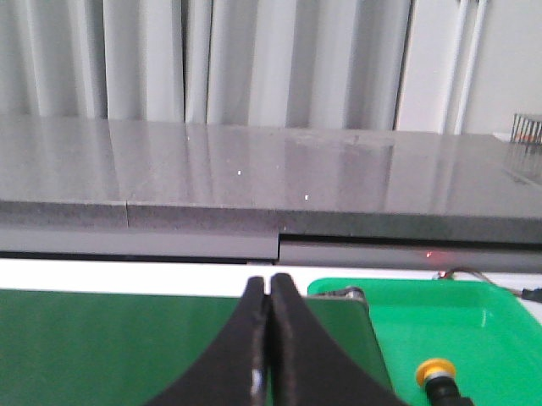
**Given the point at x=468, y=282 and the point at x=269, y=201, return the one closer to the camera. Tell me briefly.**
The nearer one is the point at x=468, y=282.

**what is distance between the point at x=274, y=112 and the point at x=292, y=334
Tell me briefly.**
Estimated: 109.9 centimetres.

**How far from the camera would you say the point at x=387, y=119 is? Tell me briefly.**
117.3 centimetres.

